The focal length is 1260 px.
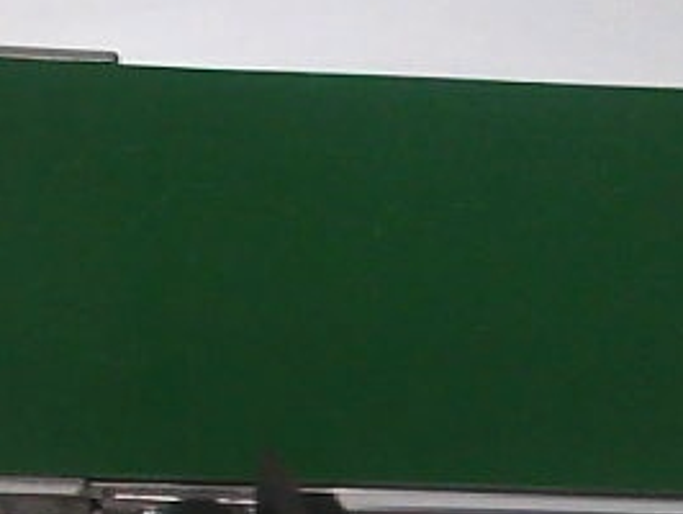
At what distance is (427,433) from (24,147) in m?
0.146

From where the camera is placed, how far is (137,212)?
359mm

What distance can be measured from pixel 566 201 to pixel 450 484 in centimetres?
10.8

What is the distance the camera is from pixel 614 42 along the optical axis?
549 millimetres

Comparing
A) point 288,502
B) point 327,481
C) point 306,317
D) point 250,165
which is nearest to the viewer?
point 288,502

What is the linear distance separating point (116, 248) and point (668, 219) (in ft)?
0.534

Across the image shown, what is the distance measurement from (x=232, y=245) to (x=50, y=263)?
0.051m

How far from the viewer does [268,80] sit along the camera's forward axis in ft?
1.313

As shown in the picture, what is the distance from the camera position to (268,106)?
0.393 meters

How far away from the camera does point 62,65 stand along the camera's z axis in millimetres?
392

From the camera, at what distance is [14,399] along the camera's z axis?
312mm

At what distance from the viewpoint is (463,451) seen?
321mm

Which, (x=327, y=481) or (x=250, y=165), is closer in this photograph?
(x=327, y=481)

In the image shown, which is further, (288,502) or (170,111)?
(170,111)

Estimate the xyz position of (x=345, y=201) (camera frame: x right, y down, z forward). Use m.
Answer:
(0.001, -0.016, 0.372)

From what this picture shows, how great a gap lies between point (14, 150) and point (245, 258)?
3.06 inches

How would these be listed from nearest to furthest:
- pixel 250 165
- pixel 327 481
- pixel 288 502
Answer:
pixel 288 502, pixel 327 481, pixel 250 165

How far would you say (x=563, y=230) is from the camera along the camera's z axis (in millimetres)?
376

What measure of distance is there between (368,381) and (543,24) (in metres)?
0.267

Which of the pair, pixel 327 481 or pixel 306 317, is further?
pixel 306 317

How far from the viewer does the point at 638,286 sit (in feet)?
1.198

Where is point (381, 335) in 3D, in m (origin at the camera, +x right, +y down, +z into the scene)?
(0.011, 0.021, 0.342)

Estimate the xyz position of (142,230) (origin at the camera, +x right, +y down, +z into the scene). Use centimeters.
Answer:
(-5.6, -0.8, 35.5)
